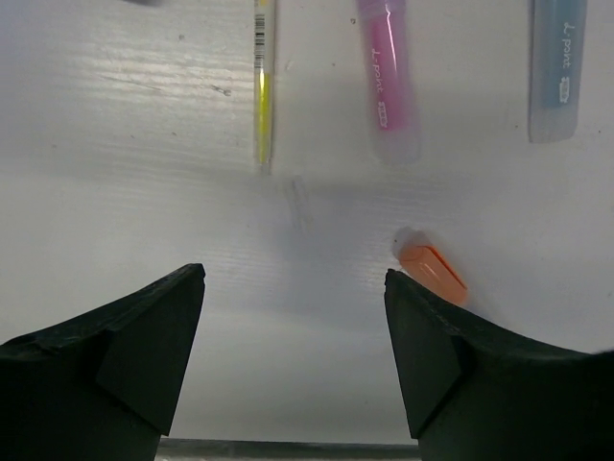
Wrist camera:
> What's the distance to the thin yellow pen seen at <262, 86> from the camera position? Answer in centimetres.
19.5 cm
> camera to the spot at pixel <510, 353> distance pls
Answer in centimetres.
6.6 cm
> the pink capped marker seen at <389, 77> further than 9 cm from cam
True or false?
true
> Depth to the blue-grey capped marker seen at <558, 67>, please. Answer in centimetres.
19.3 cm
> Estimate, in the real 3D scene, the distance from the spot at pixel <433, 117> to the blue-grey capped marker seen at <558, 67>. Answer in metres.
0.066 m
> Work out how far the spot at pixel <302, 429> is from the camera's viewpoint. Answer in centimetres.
27.2 cm
